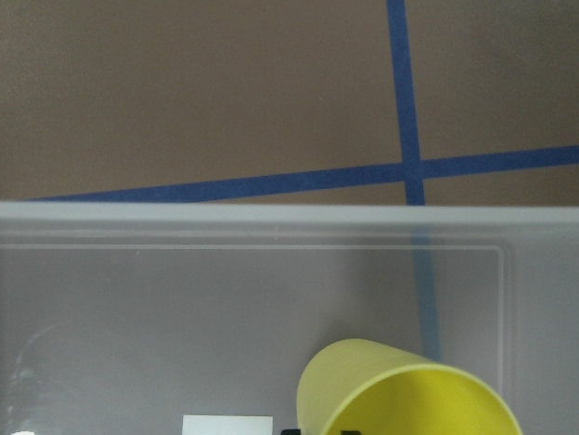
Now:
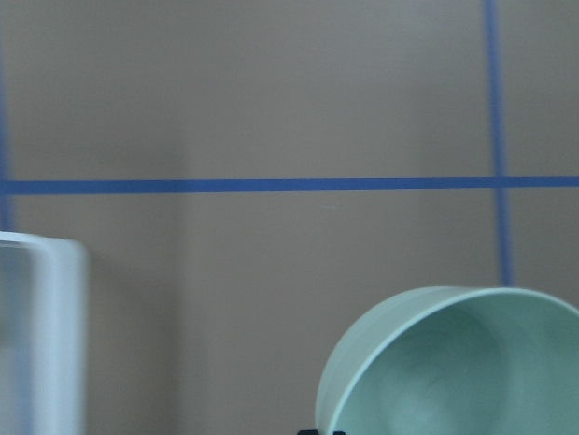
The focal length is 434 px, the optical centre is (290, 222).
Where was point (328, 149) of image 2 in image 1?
out of view
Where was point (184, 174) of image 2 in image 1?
out of view
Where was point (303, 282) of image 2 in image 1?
out of view
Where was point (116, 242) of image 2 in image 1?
out of view
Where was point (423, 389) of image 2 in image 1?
out of view
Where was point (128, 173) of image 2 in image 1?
out of view
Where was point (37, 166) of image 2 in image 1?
[510, 139]
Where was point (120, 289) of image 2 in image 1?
out of view
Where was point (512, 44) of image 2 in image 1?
out of view
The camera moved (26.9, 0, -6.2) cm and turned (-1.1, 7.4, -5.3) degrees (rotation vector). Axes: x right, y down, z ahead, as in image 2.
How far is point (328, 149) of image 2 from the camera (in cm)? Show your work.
Match in image 1: out of view, so can't triangulate
Estimated depth ≈ 35.0 cm
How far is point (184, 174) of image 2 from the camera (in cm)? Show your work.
Match in image 1: out of view, so can't triangulate
Estimated depth ≈ 32.7 cm
